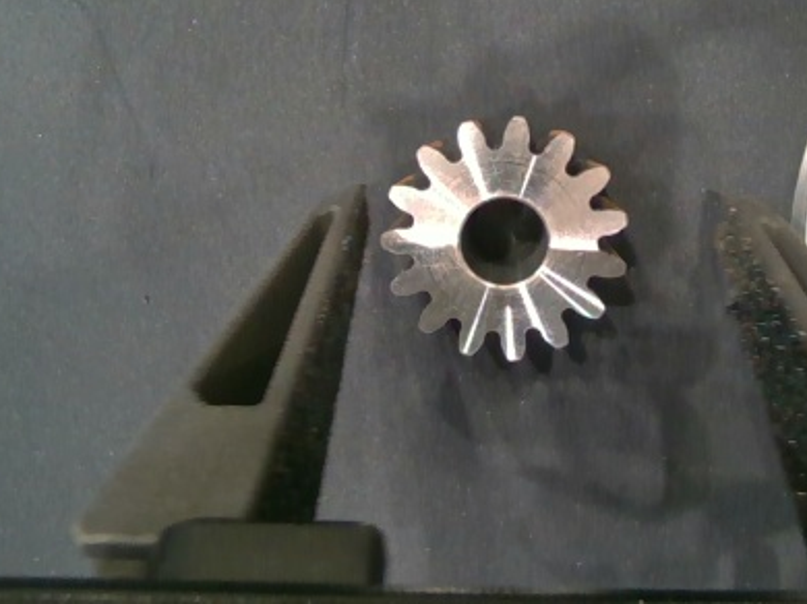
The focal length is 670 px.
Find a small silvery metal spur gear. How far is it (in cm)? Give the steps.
Position in the image: (516, 253)
Edges: (490, 332), (525, 122)
Apparent size = sqrt((525 - 490)^2 + (332 - 122)^2) = 213 px
True size ≈ 3.7 cm
Depth = focal length * true size / apparent size = 670 * 3.7 / 213 = 11.6 cm
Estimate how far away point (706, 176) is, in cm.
13.7
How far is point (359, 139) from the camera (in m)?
0.137
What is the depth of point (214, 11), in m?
0.134
